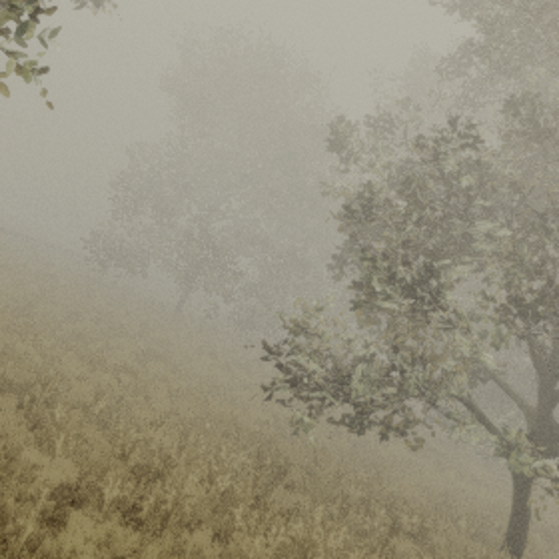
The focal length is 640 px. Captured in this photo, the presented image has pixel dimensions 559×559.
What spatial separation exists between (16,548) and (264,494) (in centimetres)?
435

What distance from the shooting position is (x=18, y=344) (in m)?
12.2

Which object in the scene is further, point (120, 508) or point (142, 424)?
point (142, 424)

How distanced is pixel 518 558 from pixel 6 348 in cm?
1033

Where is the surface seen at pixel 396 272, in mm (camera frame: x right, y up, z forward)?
(1748, 203, 10800)

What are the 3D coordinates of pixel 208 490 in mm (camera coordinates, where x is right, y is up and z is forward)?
(-1049, -2755, 9231)

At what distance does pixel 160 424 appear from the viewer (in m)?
10.6

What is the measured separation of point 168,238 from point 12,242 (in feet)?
39.4

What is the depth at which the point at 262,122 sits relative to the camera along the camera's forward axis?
111ft

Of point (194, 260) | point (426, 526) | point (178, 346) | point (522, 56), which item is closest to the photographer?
point (426, 526)

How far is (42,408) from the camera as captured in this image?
32.2ft

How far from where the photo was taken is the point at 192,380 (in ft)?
56.6

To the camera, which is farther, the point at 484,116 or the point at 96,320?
the point at 484,116

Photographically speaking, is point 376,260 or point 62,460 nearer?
point 62,460

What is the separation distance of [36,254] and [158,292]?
13198 mm

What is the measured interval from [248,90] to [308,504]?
96.8ft

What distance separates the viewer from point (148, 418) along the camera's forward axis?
11239 millimetres

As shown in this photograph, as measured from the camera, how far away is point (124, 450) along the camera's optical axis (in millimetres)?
8767

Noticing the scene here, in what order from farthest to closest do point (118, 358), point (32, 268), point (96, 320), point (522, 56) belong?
point (32, 268)
point (96, 320)
point (118, 358)
point (522, 56)

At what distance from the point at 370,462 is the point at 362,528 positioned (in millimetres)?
6226
